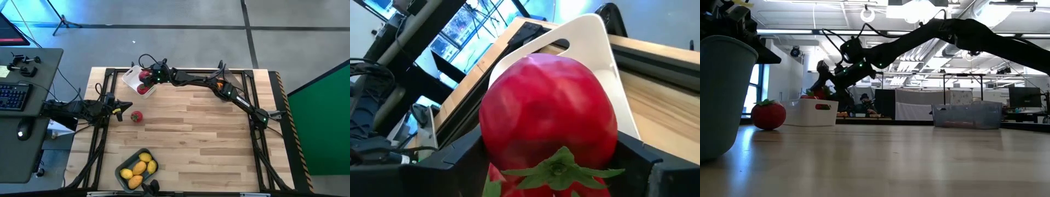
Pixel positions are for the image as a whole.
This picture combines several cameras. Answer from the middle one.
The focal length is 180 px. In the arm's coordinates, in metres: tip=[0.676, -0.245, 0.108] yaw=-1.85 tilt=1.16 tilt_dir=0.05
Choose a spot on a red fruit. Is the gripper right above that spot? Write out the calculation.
Red fruit: at (550, 131)
Spot straight below the gripper: (545, 128)
Gap right in the image ≈ 0.019 m
Gap up in the image ≈ -0.022 m
Image right, in the arm's axes = (cos(yaw), sin(yaw)) = (cos(-1.85), sin(-1.85)) = (-0.276, -0.961)
Image up, in the arm's axes = (-sin(yaw), cos(yaw)) = (0.961, -0.276)
Move = gap right * image right + gap up * image up = 0.019 * (-0.276, -0.961) + (-0.022) * (0.961, -0.276) = (-0.026, -0.012) m
Target = tip + move = (0.676, -0.245) + (-0.026, -0.012) = (0.650, -0.257) m
Distance to move = sqrt((-0.026)^2 + (-0.012)^2) = 0.029 m
Lined up (within 0.02 m)? 0.029 >= 0.02, so no
